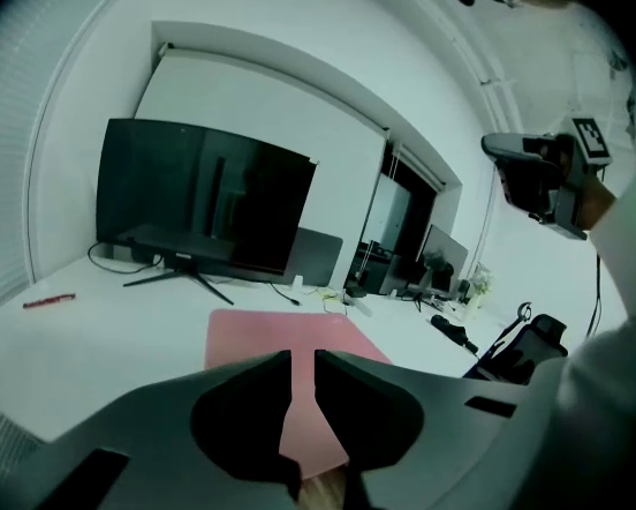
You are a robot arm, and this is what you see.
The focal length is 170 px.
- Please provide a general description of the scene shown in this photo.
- The photo shows an indoor workspace with white walls and white desks, seen through a wide-angle lens with dark gripper fingers in the foreground. Monitors stand on the desks, and a dark office chair is visible to the right. Another handheld device is raised at the upper right.
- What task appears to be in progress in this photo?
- Handheld gripper manipulation at a desk
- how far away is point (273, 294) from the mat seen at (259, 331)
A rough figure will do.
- 0.24 m
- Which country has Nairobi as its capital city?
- Kenya
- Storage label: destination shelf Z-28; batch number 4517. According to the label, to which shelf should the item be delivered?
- Shelf Z-28
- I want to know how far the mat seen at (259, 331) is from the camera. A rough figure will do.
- 0.40 m
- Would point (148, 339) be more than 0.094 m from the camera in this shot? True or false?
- true
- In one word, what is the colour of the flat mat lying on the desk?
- Pink
